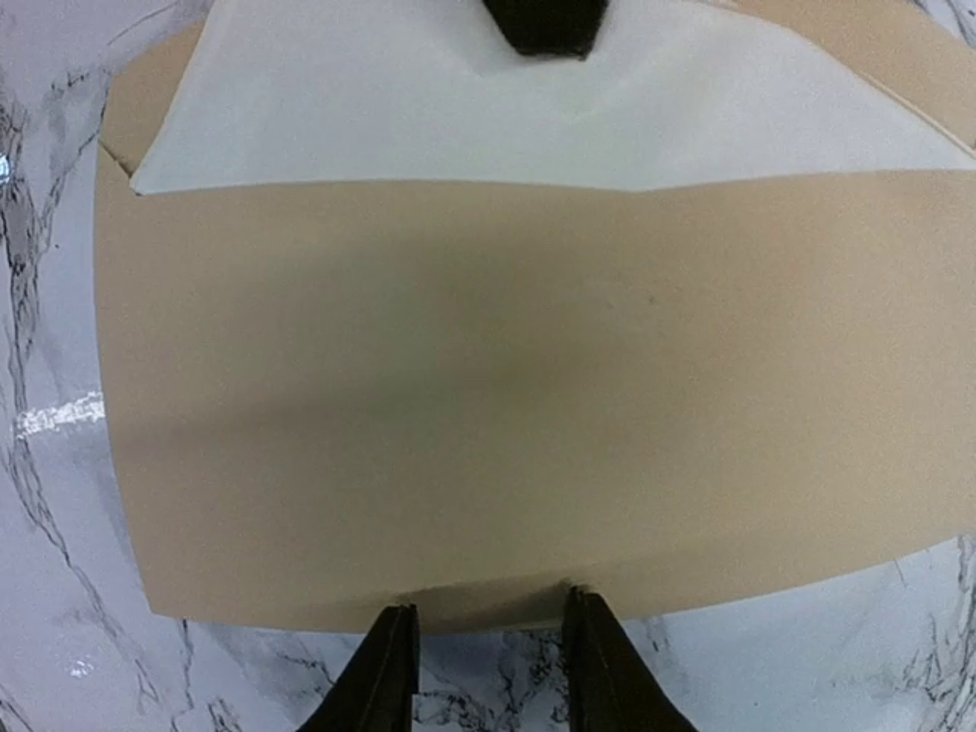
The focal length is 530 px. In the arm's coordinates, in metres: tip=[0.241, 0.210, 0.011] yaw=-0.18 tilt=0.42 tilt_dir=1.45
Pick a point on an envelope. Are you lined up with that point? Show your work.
Envelope: at (465, 395)
Where the gripper would land: (481, 622)
Error right in the image: about -0.002 m
Error up in the image: about 0.045 m
Image right, in the arm's axes = (cos(yaw), sin(yaw)) = (cos(-0.18), sin(-0.18)) = (0.984, -0.179)
Image up, in the arm's axes = (-sin(yaw), cos(yaw)) = (0.179, 0.984)
Move = error right * image right + error up * image up = -0.002 * (0.984, -0.179) + 0.045 * (0.179, 0.984) = (0.006, 0.045) m
New position = tip + move = (0.241, 0.210) + (0.006, 0.045) = (0.247, 0.255) m
Length of the move = sqrt(0.006^2 + 0.045^2) = 0.045 m
Lined up (within 0.02 m)? 0.045 >= 0.02, so no
